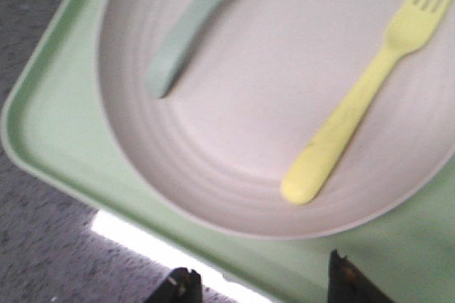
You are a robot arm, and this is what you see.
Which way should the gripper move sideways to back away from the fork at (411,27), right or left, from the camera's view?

left

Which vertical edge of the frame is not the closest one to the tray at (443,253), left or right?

left

